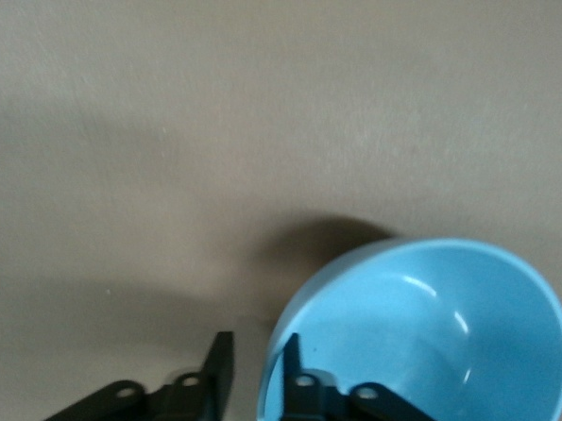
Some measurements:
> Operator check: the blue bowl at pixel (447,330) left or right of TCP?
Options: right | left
right
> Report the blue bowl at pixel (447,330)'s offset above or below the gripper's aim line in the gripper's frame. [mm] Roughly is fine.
Up 9 mm.
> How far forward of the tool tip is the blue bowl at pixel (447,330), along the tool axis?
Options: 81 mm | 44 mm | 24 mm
24 mm
